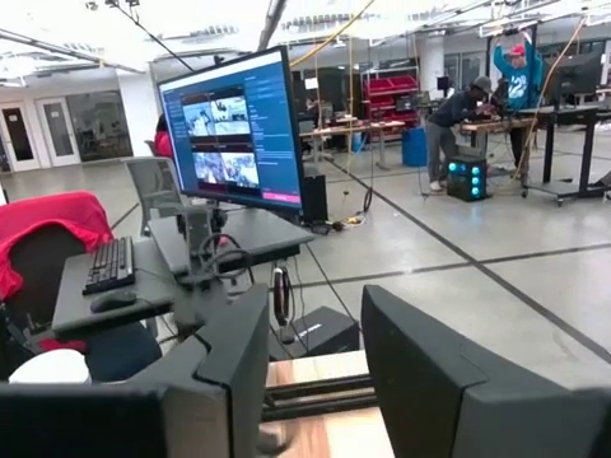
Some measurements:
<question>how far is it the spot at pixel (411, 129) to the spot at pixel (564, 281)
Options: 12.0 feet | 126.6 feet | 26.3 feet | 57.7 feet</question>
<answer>12.0 feet</answer>
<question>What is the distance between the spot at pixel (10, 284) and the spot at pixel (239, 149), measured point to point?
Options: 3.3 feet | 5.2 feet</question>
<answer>3.3 feet</answer>
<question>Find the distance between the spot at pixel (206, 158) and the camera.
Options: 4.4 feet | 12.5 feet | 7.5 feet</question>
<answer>4.4 feet</answer>
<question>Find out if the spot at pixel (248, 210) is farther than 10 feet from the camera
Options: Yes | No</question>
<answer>No</answer>
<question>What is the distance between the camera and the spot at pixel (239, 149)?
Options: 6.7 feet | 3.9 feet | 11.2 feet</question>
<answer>3.9 feet</answer>
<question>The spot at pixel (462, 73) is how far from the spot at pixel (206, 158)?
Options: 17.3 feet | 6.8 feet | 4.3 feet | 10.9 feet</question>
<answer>17.3 feet</answer>
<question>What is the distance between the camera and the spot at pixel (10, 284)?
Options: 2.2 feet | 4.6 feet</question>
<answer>4.6 feet</answer>
